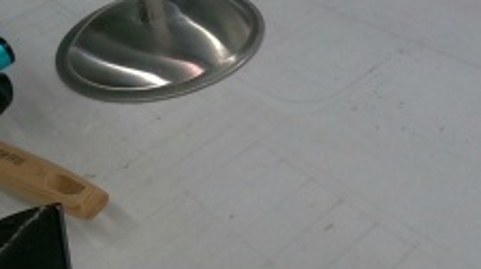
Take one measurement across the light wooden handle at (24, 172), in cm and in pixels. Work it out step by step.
Actual size ≈ 2.1 cm
Opposite edges: (14, 196), (33, 155)
Size in the image = √((33 - 14)² + (196 - 155)²) = 45 px
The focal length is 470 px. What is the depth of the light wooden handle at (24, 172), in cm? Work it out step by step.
Depth = focal length × actual size / size in the image = 470 × 2.1 / 45 = 21.9 cm
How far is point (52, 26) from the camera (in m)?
0.36
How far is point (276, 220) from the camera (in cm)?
21.1
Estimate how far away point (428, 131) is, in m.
0.24
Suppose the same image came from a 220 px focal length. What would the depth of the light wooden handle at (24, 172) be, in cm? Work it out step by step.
Depth = focal length × actual size / size in the image = 220 × 2.1 / 45 = 10.3 cm
